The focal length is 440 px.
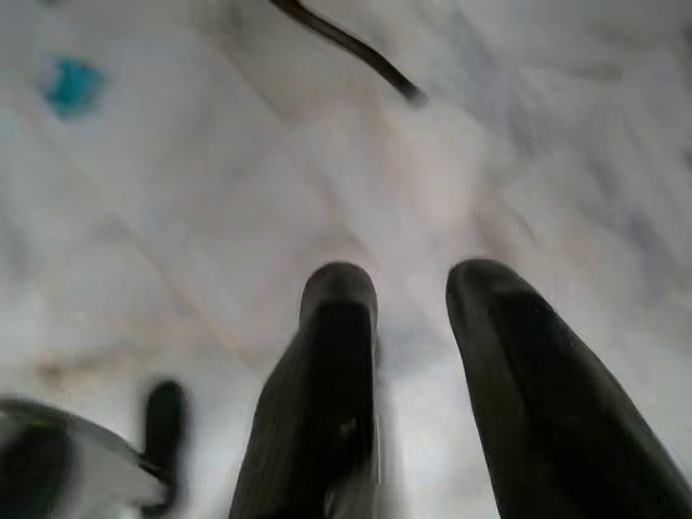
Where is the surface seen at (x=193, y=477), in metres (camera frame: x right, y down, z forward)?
(-0.216, 0.313, 0.612)

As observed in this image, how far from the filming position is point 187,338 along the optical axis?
63.1 cm

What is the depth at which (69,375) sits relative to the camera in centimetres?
62.8

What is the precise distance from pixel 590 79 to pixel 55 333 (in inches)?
38.81

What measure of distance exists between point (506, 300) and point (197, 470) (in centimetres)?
65.8

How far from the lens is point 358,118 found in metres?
0.655

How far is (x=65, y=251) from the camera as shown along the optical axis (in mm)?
647

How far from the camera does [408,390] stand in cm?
62.6

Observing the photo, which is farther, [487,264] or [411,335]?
[411,335]

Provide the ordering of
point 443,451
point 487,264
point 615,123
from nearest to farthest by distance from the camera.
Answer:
point 487,264 → point 443,451 → point 615,123

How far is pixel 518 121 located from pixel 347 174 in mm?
291

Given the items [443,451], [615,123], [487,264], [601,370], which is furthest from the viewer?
[615,123]

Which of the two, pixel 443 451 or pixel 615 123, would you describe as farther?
pixel 615 123

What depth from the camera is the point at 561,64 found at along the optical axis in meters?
0.774

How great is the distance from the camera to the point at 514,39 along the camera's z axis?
0.745 m

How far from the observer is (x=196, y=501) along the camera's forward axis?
0.610m

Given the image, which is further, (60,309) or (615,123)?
(615,123)

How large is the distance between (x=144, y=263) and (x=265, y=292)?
18.6cm

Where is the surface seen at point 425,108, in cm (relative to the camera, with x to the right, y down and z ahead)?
(12.0, -22.3, 66.0)

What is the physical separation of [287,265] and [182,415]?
0.857 feet

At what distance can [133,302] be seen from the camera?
0.637 metres

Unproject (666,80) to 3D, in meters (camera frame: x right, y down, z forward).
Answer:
(0.612, -0.335, 0.828)

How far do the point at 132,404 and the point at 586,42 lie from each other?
3.256 feet
